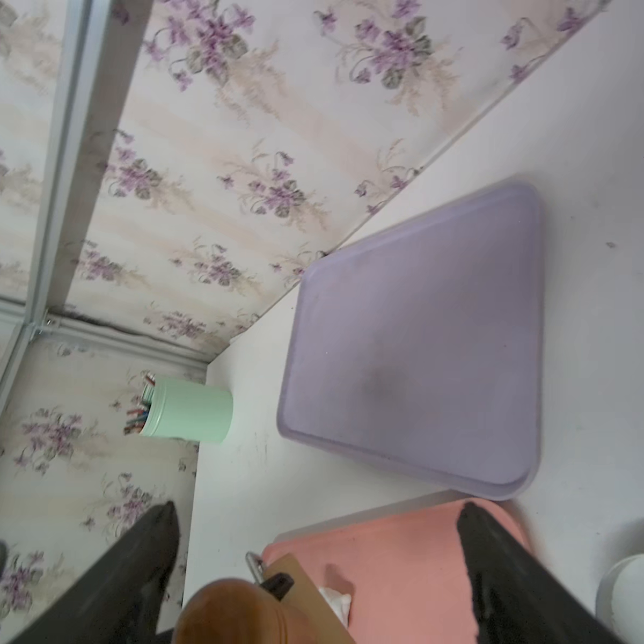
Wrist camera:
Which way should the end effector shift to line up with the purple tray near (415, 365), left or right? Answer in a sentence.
In the photo, the purple tray near (415, 365) is found to the right of the gripper.
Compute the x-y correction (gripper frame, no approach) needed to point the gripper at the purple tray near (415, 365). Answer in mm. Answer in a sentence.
The in-plane displacement from the gripper axis to the purple tray near (415, 365) amounts to 111 millimetres right and 128 millimetres down.
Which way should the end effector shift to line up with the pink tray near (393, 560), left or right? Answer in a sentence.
In the photo, the pink tray near (393, 560) is found to the right of the gripper.
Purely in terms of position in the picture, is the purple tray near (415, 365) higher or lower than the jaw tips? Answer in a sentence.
In the picture, the purple tray near (415, 365) appears higher than the jaw tips.
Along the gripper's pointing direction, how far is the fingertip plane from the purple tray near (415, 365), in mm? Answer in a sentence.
The forward offset of the purple tray near (415, 365) from the gripper's fingertips along the approach axis is 267 millimetres.
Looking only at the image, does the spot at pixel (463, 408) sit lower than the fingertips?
No.
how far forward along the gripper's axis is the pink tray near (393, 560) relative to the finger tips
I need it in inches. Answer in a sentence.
Along the gripper's pointing direction, the pink tray near (393, 560) lies ahead of the fingertips by 6.0 inches.
